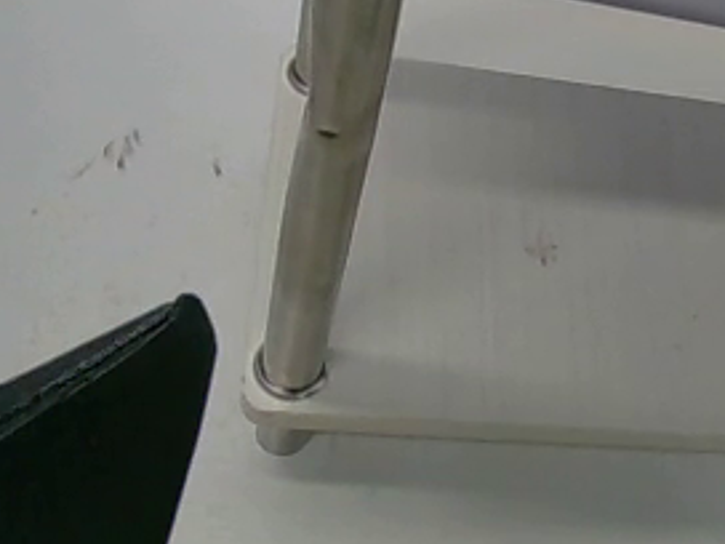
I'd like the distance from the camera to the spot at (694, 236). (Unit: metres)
0.505 m.

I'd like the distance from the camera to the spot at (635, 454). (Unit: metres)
0.512 m.

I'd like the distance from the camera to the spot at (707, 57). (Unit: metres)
0.661 m.

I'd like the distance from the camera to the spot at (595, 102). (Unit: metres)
0.541 m.

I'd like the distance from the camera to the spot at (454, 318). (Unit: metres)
0.465 m.

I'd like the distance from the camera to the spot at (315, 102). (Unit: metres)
0.285 m.

